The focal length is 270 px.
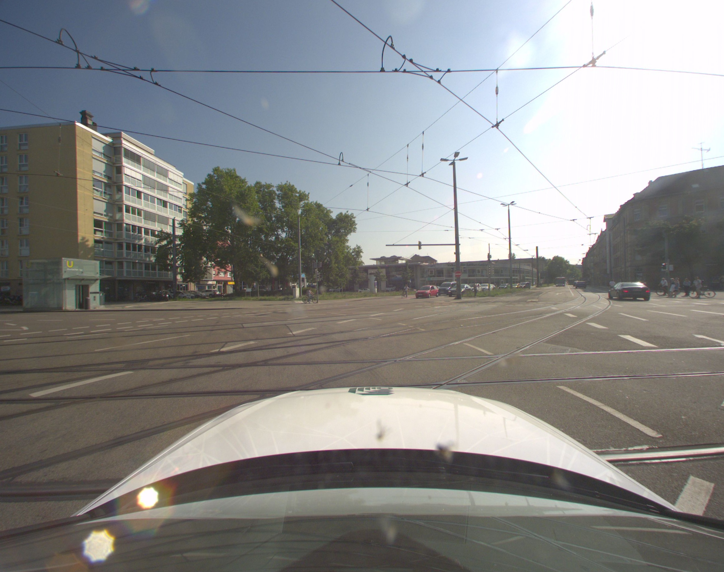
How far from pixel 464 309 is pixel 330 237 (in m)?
42.9

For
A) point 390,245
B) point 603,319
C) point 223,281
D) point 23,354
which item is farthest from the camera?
point 223,281

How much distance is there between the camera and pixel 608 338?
7033 mm

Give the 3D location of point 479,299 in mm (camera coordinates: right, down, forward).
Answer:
(10348, 1357, 25029)

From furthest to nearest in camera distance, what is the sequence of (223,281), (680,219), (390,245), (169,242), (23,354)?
1. (223,281)
2. (680,219)
3. (169,242)
4. (390,245)
5. (23,354)

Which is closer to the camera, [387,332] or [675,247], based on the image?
[387,332]

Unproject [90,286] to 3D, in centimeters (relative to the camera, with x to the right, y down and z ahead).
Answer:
(-2457, 18, 2403)

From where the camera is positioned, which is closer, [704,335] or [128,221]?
[704,335]

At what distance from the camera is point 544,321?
33.7 feet

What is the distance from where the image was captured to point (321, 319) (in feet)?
41.3

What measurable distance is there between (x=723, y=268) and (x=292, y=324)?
6655 centimetres

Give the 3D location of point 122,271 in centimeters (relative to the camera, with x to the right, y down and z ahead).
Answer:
(-3490, -183, 3867)

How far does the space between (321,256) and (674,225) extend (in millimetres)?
58312

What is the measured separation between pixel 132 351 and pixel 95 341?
9.13 ft

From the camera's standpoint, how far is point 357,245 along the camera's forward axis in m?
57.6

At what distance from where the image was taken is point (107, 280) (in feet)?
124

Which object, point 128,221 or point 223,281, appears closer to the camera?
point 128,221

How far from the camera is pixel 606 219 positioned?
7280 cm

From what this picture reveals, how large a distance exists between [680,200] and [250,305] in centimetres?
6717

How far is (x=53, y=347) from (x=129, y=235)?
42.4 meters

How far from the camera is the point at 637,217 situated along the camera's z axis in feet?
160

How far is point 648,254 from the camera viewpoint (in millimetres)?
46796

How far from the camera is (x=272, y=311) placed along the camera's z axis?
675 inches
